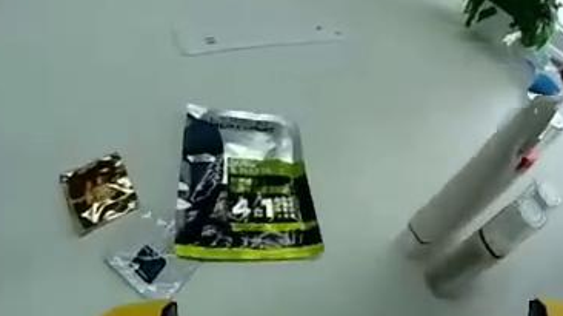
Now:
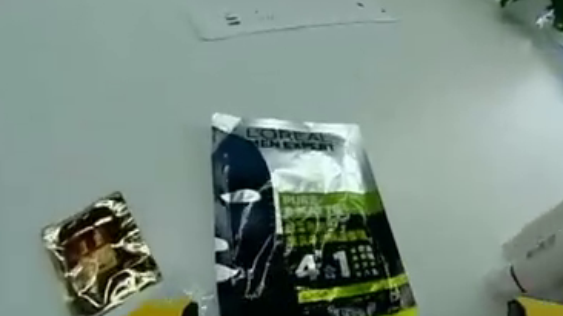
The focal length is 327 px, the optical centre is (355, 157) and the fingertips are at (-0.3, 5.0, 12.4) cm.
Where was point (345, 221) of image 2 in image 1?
[274, 179]
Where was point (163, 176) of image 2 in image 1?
[148, 143]
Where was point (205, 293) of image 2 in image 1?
[167, 218]
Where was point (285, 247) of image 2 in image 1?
[228, 193]
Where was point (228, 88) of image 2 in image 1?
[202, 90]
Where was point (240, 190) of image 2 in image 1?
[201, 153]
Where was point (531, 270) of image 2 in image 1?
[429, 227]
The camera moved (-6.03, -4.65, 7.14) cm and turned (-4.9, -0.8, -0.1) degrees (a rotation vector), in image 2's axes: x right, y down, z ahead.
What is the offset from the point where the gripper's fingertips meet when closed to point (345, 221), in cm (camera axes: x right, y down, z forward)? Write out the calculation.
In image 1: (274, 179)
Lens distortion: small
Without the rotation = (274, 179) rotated by (4.9, 0.8, 0.1) degrees = (279, 151)
Parallax in y = 151 - 221 = -70 px
Pixels from centre = 151 - 157 = -6 px
Depth = (focal length * move down - pixels from centre * move ahead) / parallax = (327 * (-4.65) - (-6) * 7.14) / (-70) = (-1520.55 - (-42.84)) / (-70) = -1477.71 / (-70) = 21.1 cm
Right of the camera = (x - centre x) * depth / focal length = (345 - 355) * 21.1 / 327 = -0.6 cm
Down from the camera = (y - centre y) * depth / focal length = (221 - 157) * 21.1 / 327 = 4.1 cm
From the fingertips = (right, down, depth) - fingertips = (-0.6, 4.1, 21.1) - (-0.3, 5.0, 12.4) = (-0.3, -0.9, 8.7) cm
Between the fingers? no
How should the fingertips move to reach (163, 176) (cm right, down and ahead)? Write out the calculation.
In image 1: (148, 143)
Lens distortion: too large to triangulate
Depth by eye ≈ 18.4 cm
Right of the camera ≈ -12.3 cm
Down from the camera ≈ 1.2 cm
From the fingertips = (right, down, depth) - fingertips = (-12.3, 1.2, 18.4) - (-0.3, 5.0, 12.4) = (-12.0, -3.8, 6.0) cm
Between the fingers? no
